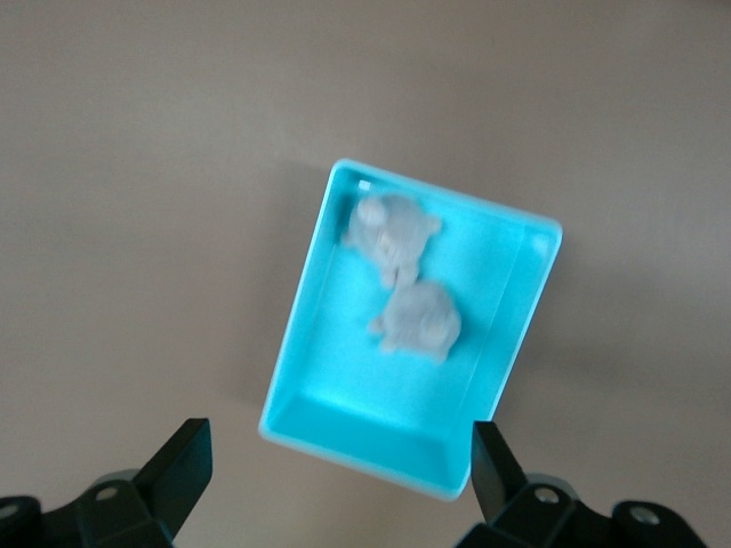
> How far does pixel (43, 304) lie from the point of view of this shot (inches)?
24.2
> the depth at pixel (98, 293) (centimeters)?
60.4
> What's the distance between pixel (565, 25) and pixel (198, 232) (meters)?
0.506
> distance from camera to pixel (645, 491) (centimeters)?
58.3
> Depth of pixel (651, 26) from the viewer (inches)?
19.3
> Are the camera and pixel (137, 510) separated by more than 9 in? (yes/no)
no
